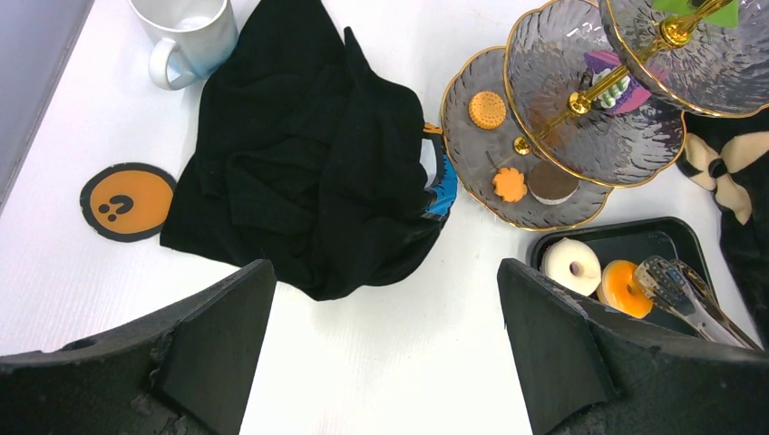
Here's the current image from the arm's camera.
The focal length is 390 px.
Question: Suppose the white mug gets flicked horizontally so it crosses the whole picture before leaving. Does it go left or right?
Answer: right

Question: For someone standing behind the camera and looking the same way, is the white mug to their right or left?
Answer: left

